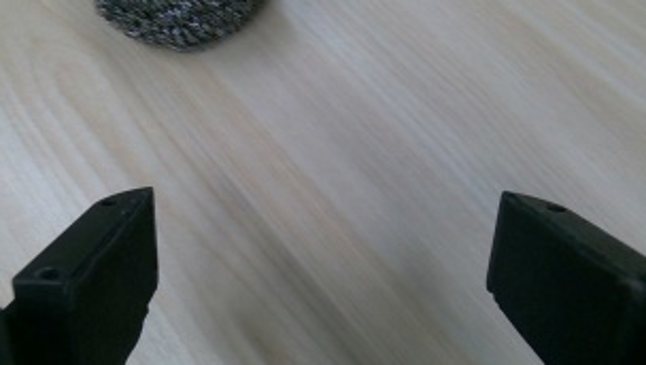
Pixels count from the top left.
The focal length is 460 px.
Quick sanity check: the spot at (370,338) more than 0.06 metres out from the camera?
A. Yes
B. No
Answer: A
Camera-to-spot at (506,77) range?
A. 0.235 metres
B. 0.141 metres
Answer: B
does the camera sit more than 0.055 metres from the spot at (358,306)
A. Yes
B. No
Answer: A
Compute the norm of the vector from the spot at (630,126) to the spot at (370,338).
A. 0.095 metres
B. 0.026 metres
C. 0.049 metres
D. 0.182 metres
Answer: A
What's the z-distance of the spot at (630,126) from the camera?
A. 0.294 metres
B. 0.066 metres
C. 0.139 metres
D. 0.620 metres
Answer: C
What distance is the spot at (175,92) from the camera at?
A. 0.138 metres
B. 0.073 metres
Answer: A
i need the depth for the spot at (572,164)
A. 0.137 metres
B. 0.232 metres
Answer: A
The spot at (321,283) closer than 0.077 metres to the lens?
A. Yes
B. No
Answer: B
